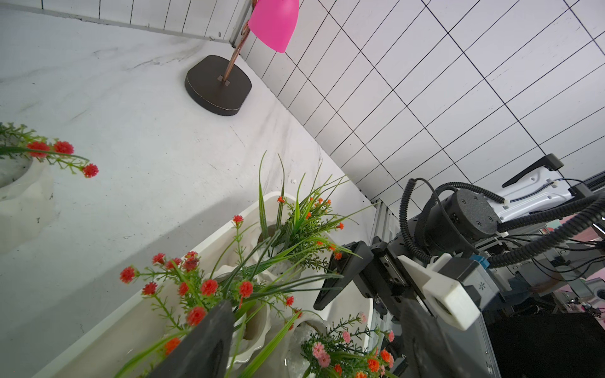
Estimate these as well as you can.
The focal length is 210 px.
Depth reading at the point at (178, 126)? Answer: 381 millimeters
Depth reading at the point at (105, 140)? Answer: 289 millimeters
Depth reading at the point at (504, 173)? Answer: 616 millimeters
Depth reading at the point at (183, 220)? Answer: 300 millimeters
Depth reading at the point at (475, 272)? Answer: 174 millimeters
Depth reading at the point at (377, 151)? Answer: 716 millimeters
Is the point at (196, 133) more distant from the camera than 200 millimeters? Answer: yes
How much distance lies between the point at (377, 151) and the point at (105, 140), point to point? Answer: 659 millimeters
